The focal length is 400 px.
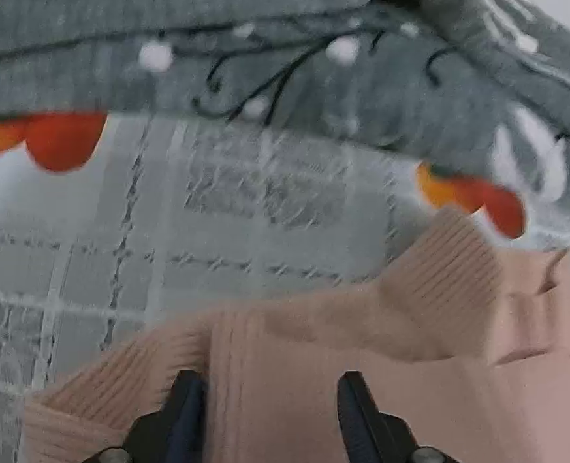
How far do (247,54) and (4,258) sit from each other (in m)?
0.17

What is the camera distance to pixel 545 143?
25.5 cm

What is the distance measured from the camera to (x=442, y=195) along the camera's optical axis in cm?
20.4

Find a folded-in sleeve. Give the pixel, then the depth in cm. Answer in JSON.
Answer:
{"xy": [119, 388], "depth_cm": 11.4}

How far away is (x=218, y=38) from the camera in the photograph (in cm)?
22.0

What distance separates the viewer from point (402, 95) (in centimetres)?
22.8

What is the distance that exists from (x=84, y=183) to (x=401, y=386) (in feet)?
0.52

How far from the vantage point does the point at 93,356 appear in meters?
0.13

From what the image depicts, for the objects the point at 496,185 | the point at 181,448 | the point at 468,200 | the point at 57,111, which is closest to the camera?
the point at 181,448

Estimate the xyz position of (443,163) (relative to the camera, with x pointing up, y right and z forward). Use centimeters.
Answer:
(4.5, 10.1, 24.1)

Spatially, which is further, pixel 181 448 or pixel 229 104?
pixel 229 104

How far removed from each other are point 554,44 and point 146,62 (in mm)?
377

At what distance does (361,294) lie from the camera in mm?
164

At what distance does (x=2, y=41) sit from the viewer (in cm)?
17.7

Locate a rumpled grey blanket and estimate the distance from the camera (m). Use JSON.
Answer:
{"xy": [145, 10], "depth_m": 0.200}

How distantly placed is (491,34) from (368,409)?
27.8 cm

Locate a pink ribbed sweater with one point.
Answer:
(406, 415)

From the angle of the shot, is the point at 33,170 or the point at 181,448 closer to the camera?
the point at 181,448

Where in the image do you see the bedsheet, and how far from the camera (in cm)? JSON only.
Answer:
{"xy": [79, 251], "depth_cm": 15.0}

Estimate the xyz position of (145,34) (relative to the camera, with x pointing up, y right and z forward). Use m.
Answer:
(0.118, -0.080, 0.207)

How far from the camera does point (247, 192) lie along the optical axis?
0.18m
